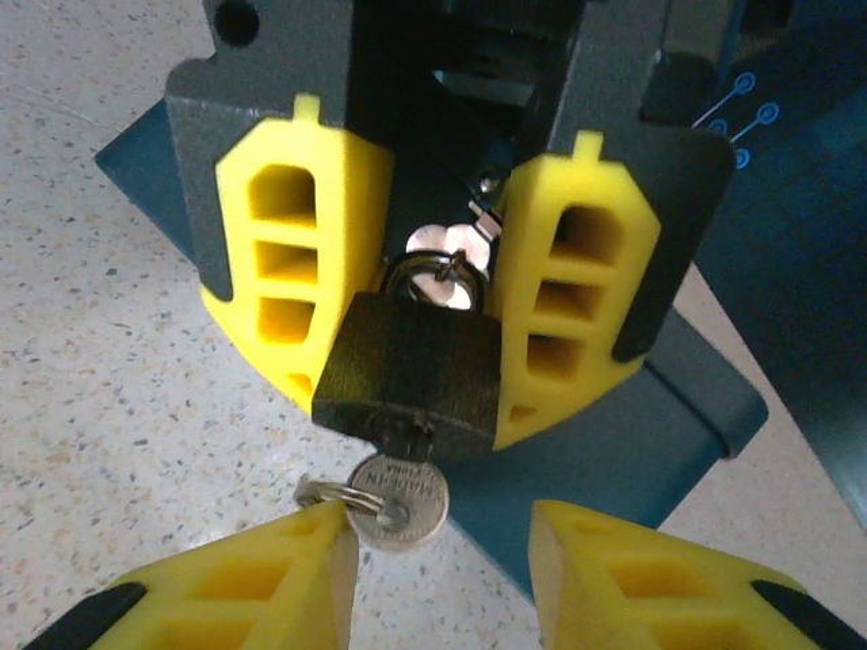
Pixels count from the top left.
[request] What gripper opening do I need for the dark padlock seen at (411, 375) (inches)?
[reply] 1.2 inches
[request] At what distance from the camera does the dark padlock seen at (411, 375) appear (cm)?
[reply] 9.2 centimeters
